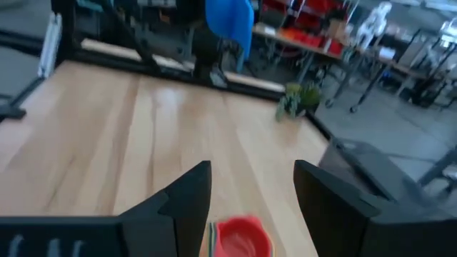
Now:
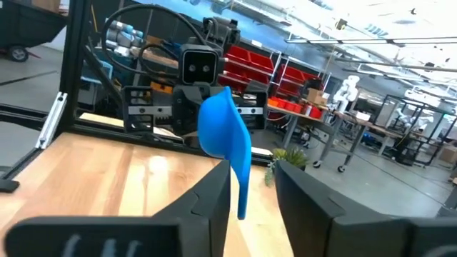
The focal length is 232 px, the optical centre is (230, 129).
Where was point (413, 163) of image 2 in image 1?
[431, 105]
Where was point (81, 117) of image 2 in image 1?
[81, 43]
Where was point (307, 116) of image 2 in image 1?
[325, 51]
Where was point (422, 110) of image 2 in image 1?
[455, 47]
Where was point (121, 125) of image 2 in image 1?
[125, 53]
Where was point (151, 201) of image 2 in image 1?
[160, 135]
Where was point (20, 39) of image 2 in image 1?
out of view
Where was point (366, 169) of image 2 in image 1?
[379, 110]
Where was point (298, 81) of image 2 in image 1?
[319, 11]
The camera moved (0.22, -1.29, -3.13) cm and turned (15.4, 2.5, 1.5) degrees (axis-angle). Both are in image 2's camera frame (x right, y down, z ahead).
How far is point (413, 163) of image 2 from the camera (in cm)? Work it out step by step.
In image 1: (431, 105)
Lens distortion: small
With the camera's turn undone = (431, 105) rotated by (-15.4, -2.5, -1.5) degrees = (415, 163)
Disparity in x = 415 - 413 = 2 px, too small to triangulate
Depth by eye ≈ 490.2 cm
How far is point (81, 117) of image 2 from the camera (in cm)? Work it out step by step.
In image 1: (81, 43)
Lens distortion: small
With the camera's turn undone = (81, 43) rotated by (-15.4, -2.5, -1.5) degrees = (74, 111)
Disparity in x = 74 - 81 = -7 px, too small to triangulate
Depth by eye ≈ 70.9 cm
